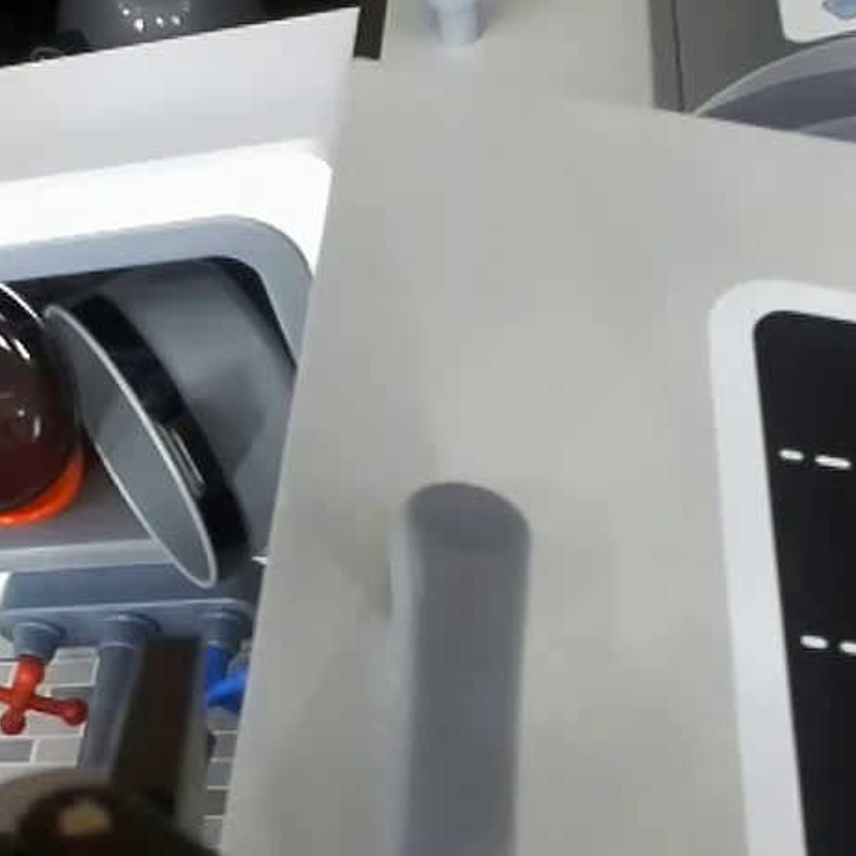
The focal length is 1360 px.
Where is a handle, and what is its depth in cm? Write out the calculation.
Pixel: (460, 723)
Opposite edges: (395, 734), (518, 738)
Size in the image = sqrt((518 - 395)**2 + (738 - 734)**2) = 123 px
Real size ~ 1.5 cm
Depth = focal length * real size / size in the image = 1360 * 1.5 / 123 = 16.6 cm
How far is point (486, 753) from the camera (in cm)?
16.9
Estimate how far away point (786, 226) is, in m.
0.279
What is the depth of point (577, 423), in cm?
24.0
